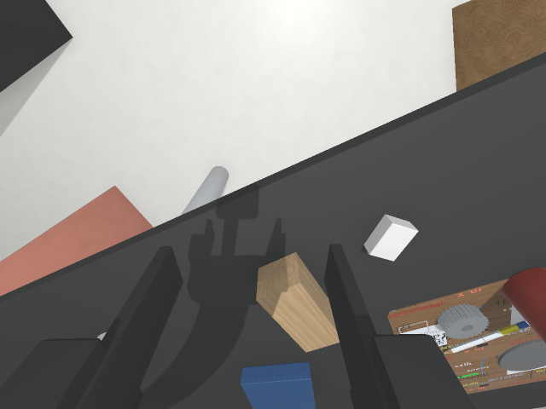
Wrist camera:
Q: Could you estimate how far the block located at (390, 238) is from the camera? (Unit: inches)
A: 9.4in.
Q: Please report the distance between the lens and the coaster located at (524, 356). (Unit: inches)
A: 15.3in.
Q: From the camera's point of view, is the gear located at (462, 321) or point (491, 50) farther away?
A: Point (491, 50).
